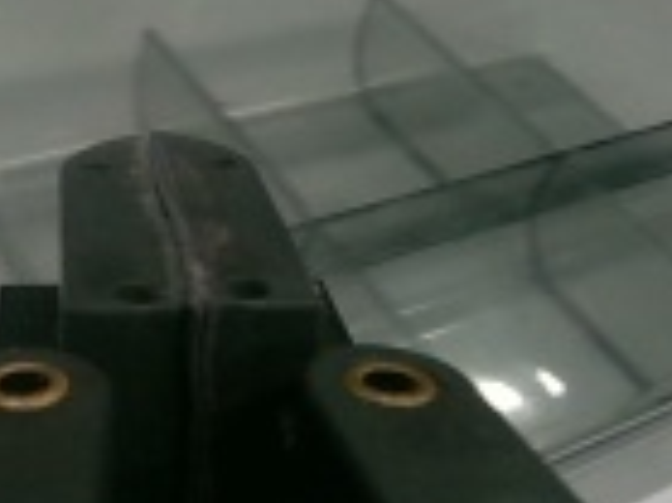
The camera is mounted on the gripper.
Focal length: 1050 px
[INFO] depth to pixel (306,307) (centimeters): 8.7
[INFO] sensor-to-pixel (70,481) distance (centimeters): 6.5
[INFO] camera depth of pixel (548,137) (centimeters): 26.1
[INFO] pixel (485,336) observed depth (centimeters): 21.5
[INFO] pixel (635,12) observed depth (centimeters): 25.8
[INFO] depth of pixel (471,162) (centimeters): 25.0
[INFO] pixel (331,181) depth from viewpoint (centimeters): 23.1
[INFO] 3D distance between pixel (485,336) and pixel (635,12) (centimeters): 9.0
